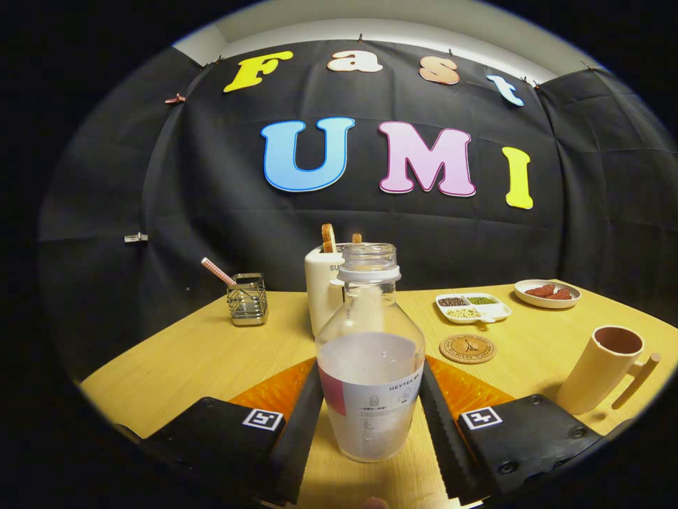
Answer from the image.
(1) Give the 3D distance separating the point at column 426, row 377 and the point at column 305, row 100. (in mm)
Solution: 925 millimeters.
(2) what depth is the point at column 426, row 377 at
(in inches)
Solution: 4 inches.
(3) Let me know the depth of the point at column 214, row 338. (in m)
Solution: 0.38 meters.
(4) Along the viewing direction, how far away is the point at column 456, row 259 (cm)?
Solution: 71 centimeters.
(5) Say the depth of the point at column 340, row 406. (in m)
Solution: 0.10 meters.
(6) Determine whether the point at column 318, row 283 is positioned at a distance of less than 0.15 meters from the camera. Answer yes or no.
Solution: No.
